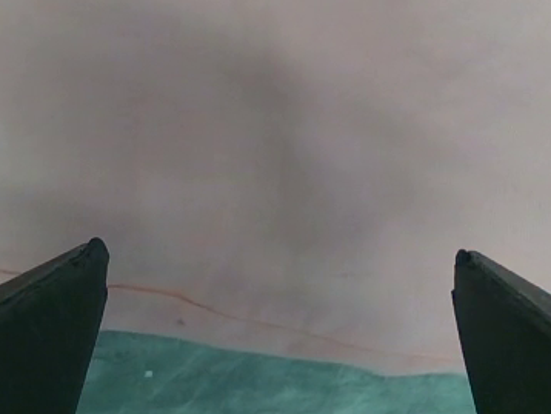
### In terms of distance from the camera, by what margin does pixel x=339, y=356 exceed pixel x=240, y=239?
3.2cm

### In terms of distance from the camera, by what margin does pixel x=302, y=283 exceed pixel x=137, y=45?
4.7cm

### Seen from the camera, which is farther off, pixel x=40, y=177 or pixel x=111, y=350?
pixel x=111, y=350

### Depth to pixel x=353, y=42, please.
19.0cm

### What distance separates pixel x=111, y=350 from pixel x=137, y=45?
9.9cm

